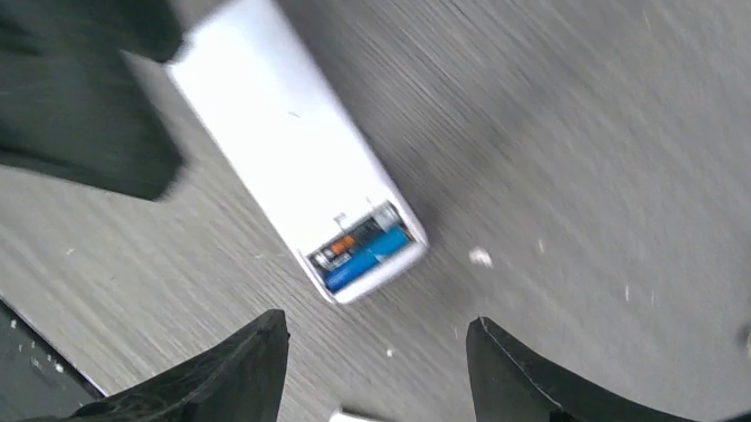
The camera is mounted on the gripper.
In the pointing direction, the distance still to close between the jaws and the blue battery is 0.06 m.
